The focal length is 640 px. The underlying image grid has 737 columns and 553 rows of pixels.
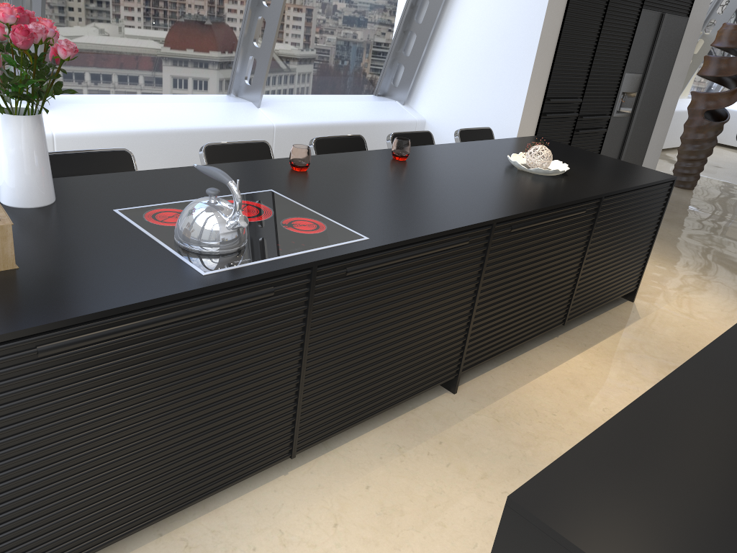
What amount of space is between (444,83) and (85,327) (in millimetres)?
4627

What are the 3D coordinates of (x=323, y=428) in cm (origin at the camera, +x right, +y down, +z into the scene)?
(-16, 56, 233)

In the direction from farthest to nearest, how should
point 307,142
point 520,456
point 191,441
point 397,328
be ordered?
point 307,142 → point 520,456 → point 397,328 → point 191,441

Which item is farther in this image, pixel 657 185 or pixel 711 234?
pixel 711 234

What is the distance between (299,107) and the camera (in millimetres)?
5041

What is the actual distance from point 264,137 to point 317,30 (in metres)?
1.08

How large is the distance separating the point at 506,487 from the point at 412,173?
1.48m

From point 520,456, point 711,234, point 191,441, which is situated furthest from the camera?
point 711,234

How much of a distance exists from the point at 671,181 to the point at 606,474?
3116 mm

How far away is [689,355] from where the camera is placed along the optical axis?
361cm

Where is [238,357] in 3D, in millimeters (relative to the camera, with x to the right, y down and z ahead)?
(-385, 240, 1889)

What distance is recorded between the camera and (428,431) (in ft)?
8.70

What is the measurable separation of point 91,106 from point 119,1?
68 cm

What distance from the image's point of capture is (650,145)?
6.89 metres

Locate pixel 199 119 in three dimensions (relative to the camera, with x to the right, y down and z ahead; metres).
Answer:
(-1.16, -1.07, 4.36)

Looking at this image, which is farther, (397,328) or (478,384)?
(478,384)

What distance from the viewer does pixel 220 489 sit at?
80.8 inches

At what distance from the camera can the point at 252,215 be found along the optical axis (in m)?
2.22

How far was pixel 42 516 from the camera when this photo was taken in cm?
162

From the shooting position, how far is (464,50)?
210 inches

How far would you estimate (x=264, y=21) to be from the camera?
15.4 ft

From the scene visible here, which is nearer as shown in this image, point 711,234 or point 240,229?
point 240,229

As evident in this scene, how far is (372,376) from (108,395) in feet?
3.45
